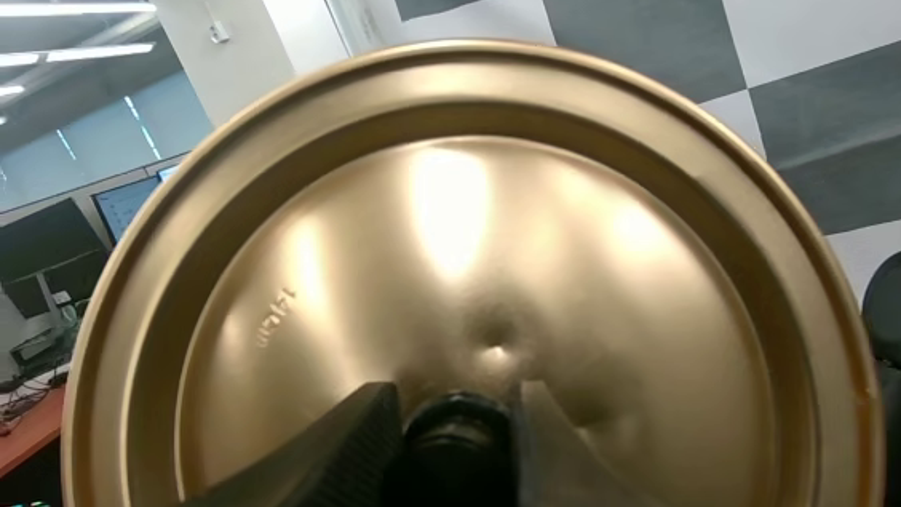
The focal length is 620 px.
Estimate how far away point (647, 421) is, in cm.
14.1
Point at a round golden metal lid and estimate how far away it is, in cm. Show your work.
Location: (459, 215)
Edge pixels: (110, 267), (871, 361)
Apparent size = sqrt((871 - 110)^2 + (361 - 267)^2) = 767 px
True size ≈ 17.6 cm
Depth = focal length * true size / apparent size = 620 * 17.6 / 767 = 14.2 cm
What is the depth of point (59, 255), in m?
2.464
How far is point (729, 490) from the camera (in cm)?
14.0
